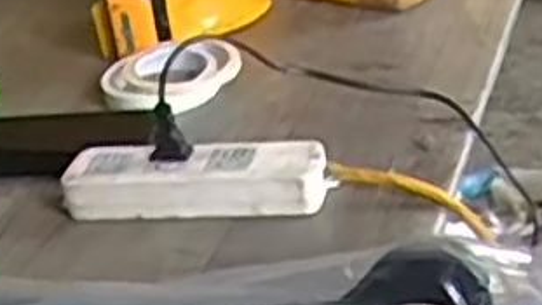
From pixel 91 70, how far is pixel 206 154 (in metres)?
0.25

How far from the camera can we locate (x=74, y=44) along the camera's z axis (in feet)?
3.14

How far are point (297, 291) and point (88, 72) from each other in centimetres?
44.6

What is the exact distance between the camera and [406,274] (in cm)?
48.8

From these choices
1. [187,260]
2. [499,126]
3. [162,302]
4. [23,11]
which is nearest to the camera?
[162,302]

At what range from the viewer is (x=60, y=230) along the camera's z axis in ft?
2.33

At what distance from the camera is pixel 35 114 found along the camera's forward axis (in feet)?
2.80

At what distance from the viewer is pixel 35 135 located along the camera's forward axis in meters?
0.83

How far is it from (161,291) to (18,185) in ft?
0.82

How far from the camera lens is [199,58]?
867mm

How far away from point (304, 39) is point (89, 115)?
0.19 metres

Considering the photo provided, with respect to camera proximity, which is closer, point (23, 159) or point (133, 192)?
point (133, 192)

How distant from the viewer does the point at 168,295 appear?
0.54 metres

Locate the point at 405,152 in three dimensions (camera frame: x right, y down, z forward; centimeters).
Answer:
(9.3, 0.0, 74.4)

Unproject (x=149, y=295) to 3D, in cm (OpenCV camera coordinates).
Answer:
(-6.2, 7.3, 54.8)

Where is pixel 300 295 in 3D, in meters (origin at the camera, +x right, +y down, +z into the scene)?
(0.014, 0.069, 0.519)

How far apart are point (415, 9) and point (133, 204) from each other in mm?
342

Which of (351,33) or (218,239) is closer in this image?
(218,239)

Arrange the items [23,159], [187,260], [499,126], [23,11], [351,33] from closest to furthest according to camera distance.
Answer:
[187,260], [23,159], [351,33], [23,11], [499,126]

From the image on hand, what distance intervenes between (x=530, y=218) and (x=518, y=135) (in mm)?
676

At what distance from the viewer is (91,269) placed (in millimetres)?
668

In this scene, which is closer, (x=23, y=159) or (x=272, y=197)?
(x=272, y=197)

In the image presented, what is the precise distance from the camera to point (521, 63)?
192.1 cm
